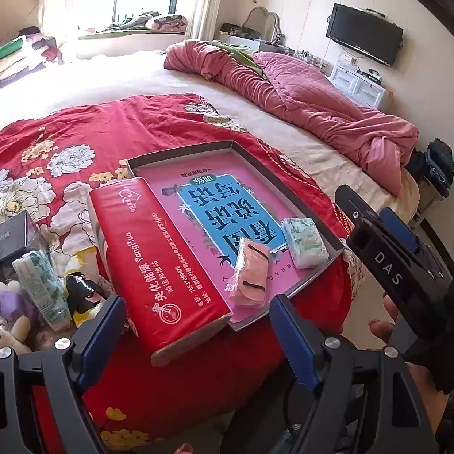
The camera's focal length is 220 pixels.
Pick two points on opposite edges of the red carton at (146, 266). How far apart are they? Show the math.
Actual size ≈ 7.3 cm
Endpoints: (114, 286), (186, 243)
Size in pixels = sqrt((186 - 114)^2 + (286 - 243)^2) = 84 px
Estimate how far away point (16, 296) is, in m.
0.16
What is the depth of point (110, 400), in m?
0.17
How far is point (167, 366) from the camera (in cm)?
20.3
